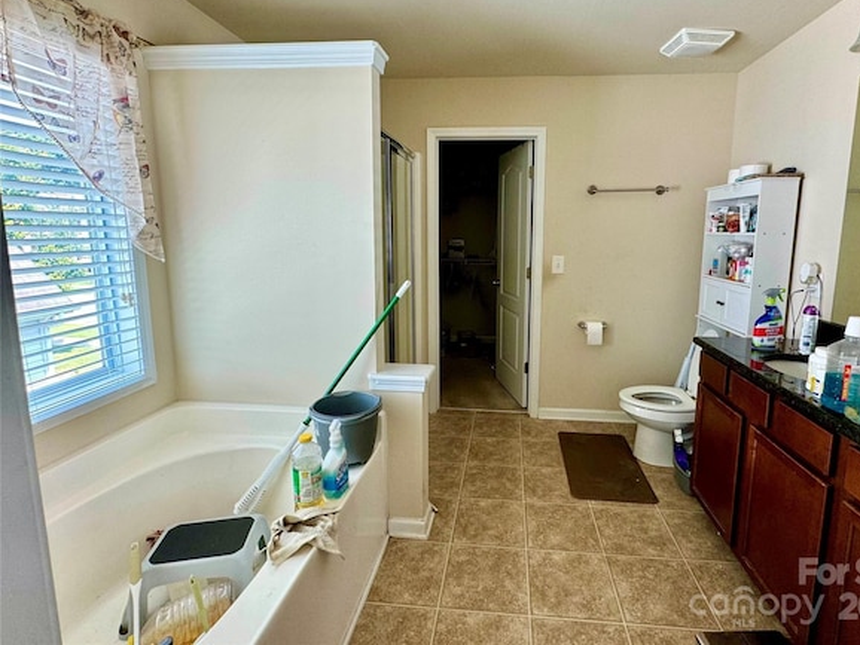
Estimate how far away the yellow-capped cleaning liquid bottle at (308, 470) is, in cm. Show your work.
Endpoints: (304, 431), (310, 507)
Real size ≈ 24.0 cm
Size in pixels = sqrt((310 - 304)^2 + (507 - 431)^2) = 76 px
Focal length ≈ 430 px
Depth = focal length * real size / size in pixels = 430 * 24.0 / 76 = 135.8 cm
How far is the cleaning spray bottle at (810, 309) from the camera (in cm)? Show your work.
Endpoints: (810, 262), (809, 355)
Real size ≈ 40.2 cm
Size in pixels = sqrt((810 - 809)^2 + (355 - 262)^2) = 93 px
Depth = focal length * real size / size in pixels = 430 * 40.2 / 93 = 185.9 cm
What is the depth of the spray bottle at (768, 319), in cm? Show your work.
Endpoints: (768, 289), (768, 350)
Real size ≈ 26.8 cm
Size in pixels = 350 - 289 = 61 px
Depth = focal length * real size / size in pixels = 430 * 26.8 / 61 = 188.9 cm
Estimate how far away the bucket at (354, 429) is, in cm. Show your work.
Endpoints: (349, 390), (350, 466)
Real size ≈ 28.1 cm
Size in pixels = sqrt((350 - 349)^2 + (466 - 390)^2) = 76 px
Depth = focal length * real size / size in pixels = 430 * 28.1 / 76 = 159.0 cm
